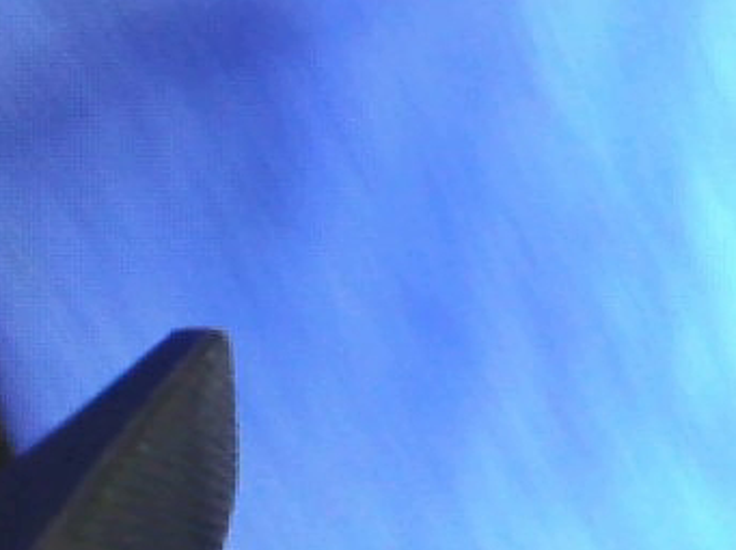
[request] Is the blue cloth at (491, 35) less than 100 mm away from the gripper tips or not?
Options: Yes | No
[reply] Yes
